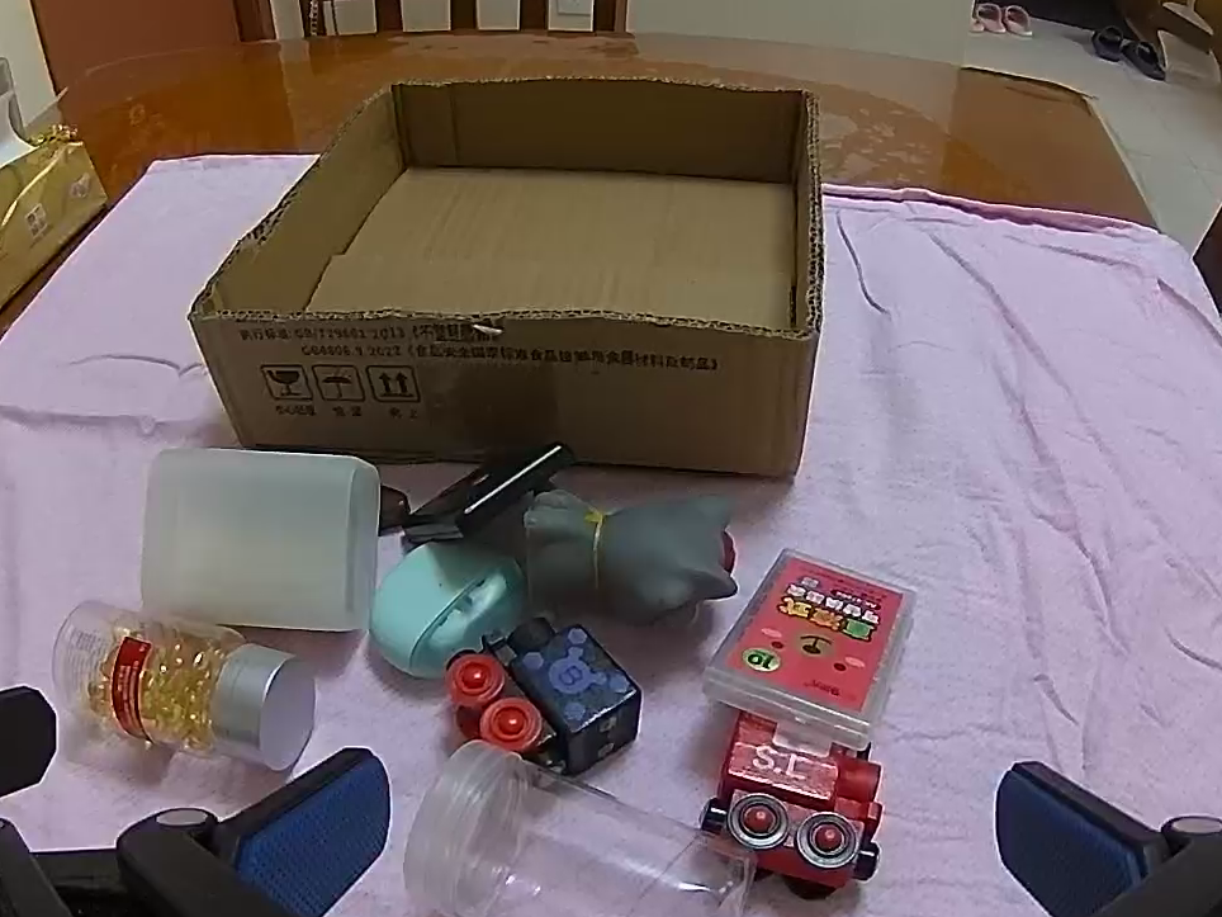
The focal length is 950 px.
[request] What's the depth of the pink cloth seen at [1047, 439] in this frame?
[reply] About 40.1 centimetres.
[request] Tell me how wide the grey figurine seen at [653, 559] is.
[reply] About 3.9 centimetres.
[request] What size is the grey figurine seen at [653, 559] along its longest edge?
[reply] About 6.8 centimetres.
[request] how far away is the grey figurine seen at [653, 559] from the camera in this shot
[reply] About 30.7 centimetres.
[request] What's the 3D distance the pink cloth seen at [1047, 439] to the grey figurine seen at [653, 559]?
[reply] About 20.2 centimetres.
